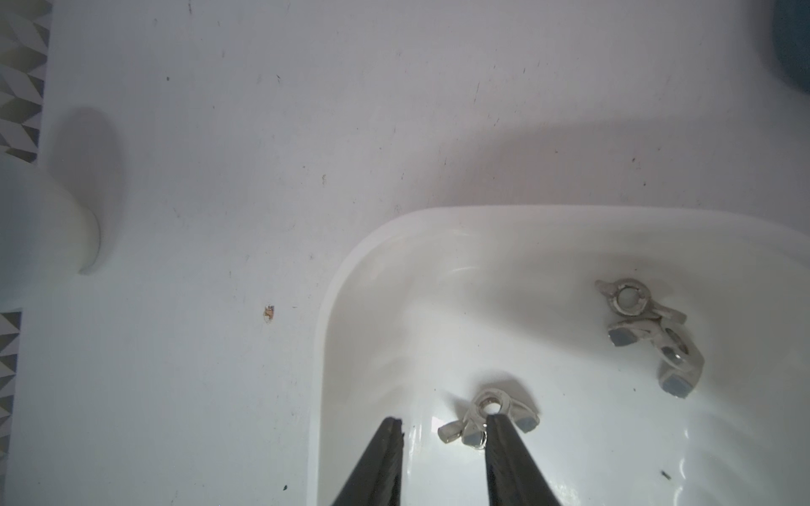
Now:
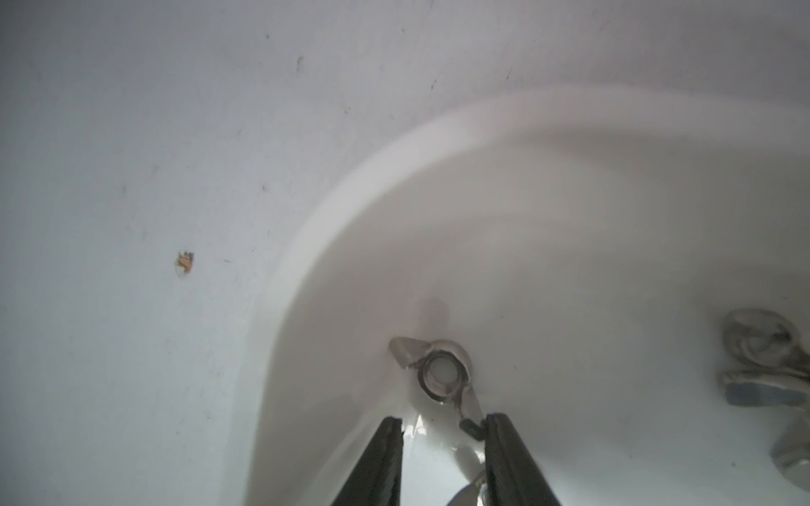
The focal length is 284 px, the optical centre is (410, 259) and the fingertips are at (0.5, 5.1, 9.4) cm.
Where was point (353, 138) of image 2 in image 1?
[360, 217]
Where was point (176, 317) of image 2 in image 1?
[266, 349]
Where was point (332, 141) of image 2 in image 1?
[348, 221]
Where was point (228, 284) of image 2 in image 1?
[296, 322]
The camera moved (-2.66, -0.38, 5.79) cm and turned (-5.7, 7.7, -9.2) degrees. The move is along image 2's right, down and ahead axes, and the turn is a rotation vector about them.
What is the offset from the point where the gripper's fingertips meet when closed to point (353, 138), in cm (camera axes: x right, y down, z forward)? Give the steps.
In image 1: (360, 217)
Lens distortion: small
Without the rotation = (360, 217) rotated by (5.7, -7.7, 9.2) degrees = (328, 175)
Shift in y = 175 - 138 = 37 px
Pixels from centre = 175 - 259 = -84 px
Depth = (focal length · move down - pixels from centre · move ahead) / shift = (284 · (-0.38) - (-84) · 5.79) / 37 = (-107.92 - (-486.36)) / 37 = 378.44 / 37 = 10.2 cm
Right of the camera ≈ -2.1 cm
Down from the camera ≈ -4.1 cm
From the fingertips = (right, down, depth) - fingertips = (-2.1, -4.1, 10.2) - (0.5, 5.1, 9.4) = (-2.6, -9.2, 0.8) cm
Is that point where the fingertips would close? no
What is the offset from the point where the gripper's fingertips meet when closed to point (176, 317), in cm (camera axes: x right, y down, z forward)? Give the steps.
In image 1: (266, 349)
Lens distortion: small
Without the rotation = (266, 349) rotated by (5.7, -7.7, 9.2) degrees = (207, 297)
Shift in x = 207 - 176 = 31 px
Pixels from centre = 207 - 410 = -203 px
Depth = (focal length · move right - pixels from centre · move ahead) / shift = (284 · (-2.66) - (-203) · 5.79) / 31 = (-755.44 - (-1175.37)) / 31 = 419.93 / 31 = 13.5 cm
Right of the camera ≈ -11.2 cm
Down from the camera ≈ 2.6 cm
From the fingertips = (right, down, depth) - fingertips = (-11.2, 2.6, 13.5) - (0.5, 5.1, 9.4) = (-11.7, -2.5, 4.1) cm
Is that point where the fingertips would close? no
